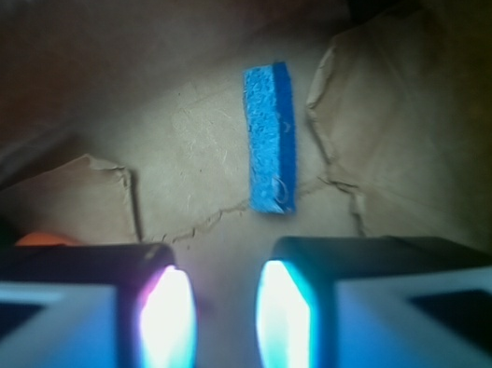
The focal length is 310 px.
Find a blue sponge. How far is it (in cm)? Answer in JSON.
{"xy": [268, 91], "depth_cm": 13.6}
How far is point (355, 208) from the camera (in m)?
0.149
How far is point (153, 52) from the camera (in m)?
0.152
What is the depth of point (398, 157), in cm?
14.8
